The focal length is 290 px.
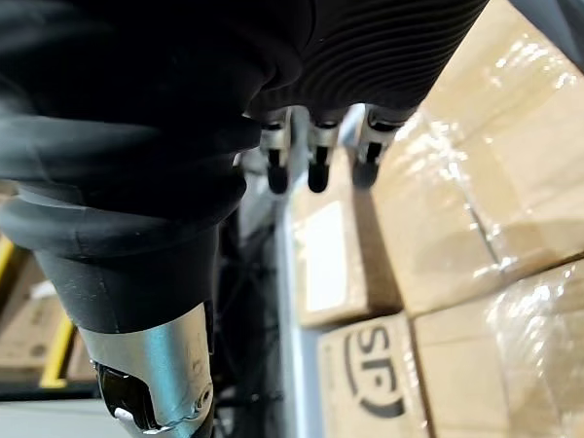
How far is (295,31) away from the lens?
62mm

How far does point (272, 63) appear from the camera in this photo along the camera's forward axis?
0.211 ft

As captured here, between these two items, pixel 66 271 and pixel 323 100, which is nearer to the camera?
pixel 66 271

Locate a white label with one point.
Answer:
(322, 256)

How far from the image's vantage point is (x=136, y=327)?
0.221 ft

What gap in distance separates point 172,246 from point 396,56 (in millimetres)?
74

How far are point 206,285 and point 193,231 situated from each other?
0.86 inches

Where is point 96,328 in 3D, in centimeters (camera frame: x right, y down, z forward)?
(-4.4, 2.5, 6.5)

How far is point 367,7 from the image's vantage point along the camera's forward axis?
6.6cm

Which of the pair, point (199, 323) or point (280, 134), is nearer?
point (199, 323)

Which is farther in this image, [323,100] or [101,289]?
[323,100]

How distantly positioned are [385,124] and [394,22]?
58mm

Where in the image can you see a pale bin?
(290, 313)

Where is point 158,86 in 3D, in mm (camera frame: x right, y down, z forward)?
(-22, -22, 48)

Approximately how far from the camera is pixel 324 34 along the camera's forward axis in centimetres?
7.0

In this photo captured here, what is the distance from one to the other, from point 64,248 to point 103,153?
0.020 meters

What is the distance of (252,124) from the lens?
6.7 cm

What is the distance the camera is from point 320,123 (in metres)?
0.147

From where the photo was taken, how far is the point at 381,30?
7.1 centimetres
